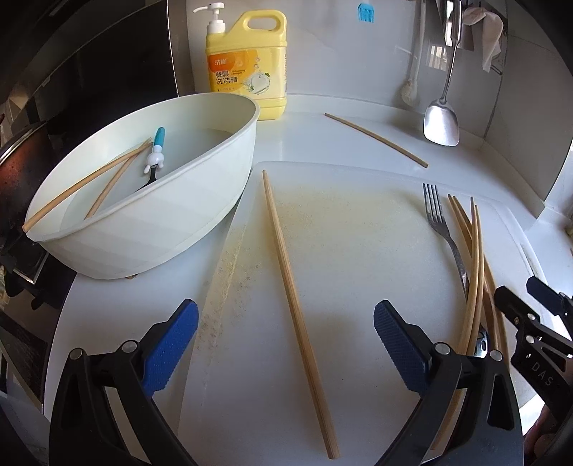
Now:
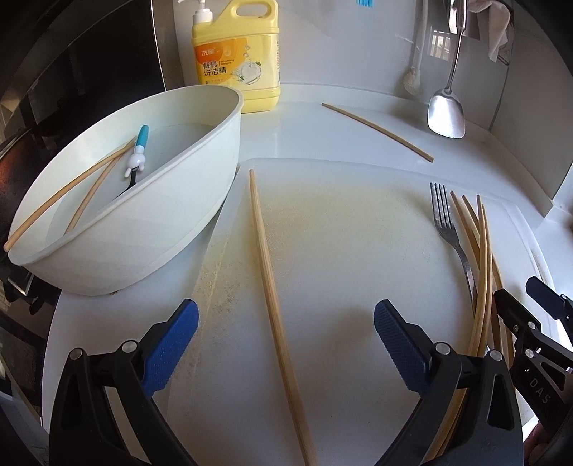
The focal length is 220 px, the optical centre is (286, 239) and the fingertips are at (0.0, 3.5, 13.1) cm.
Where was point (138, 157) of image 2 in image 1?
[157, 155]
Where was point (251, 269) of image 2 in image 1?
[268, 253]
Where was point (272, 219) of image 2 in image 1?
[284, 212]
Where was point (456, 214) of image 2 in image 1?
[452, 214]
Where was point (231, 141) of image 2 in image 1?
[249, 144]
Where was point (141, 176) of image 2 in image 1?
[161, 172]
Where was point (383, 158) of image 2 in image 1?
[381, 164]
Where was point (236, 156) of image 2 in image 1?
[251, 158]
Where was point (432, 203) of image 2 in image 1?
[425, 202]
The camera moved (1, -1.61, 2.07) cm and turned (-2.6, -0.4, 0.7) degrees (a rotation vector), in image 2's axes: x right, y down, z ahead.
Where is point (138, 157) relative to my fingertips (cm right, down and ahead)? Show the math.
Match in image 1: (157, 155)
Lens distortion: too large to triangulate
Depth ≈ 18.3 cm
Right of the camera ≈ -15.8 cm
Down from the camera ≈ -8.8 cm
Offset = (right, down, depth) - fingertips = (-15.8, -8.8, 18.3) - (0.0, 3.5, 13.1) = (-15.8, -12.3, 5.2) cm
Between the fingers? no
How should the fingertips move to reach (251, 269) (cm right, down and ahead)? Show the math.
Match in image 1: (268, 253)
Lens distortion: small
Corrected for the turn = (268, 253) rotated by (2.6, 0.4, -0.7) degrees = (270, 243)
Shift in y = 243 - 269 = -26 px
Pixels from centre = 243 - 239 = 4 px
Depth = (focal length · move down - pixels from centre · move ahead) / shift = (220 · (-1.61) - 4 · 2.07) / (-26) = (-354.2 - 8.28) / (-26) = -362.48 / (-26) = 13.9 cm
Right of the camera = (x - centre x) · depth / focal length = (251 - 286) · 13.9 / 220 = -2.2 cm
Down from the camera = (y - centre y) · depth / focal length = (269 - 239) · 13.9 / 220 = 1.9 cm
Offset = (right, down, depth) - fingertips = (-2.2, 1.9, 13.9) - (0.0, 3.5, 13.1) = (-2.2, -1.6, 0.8) cm
Between the fingers? maybe
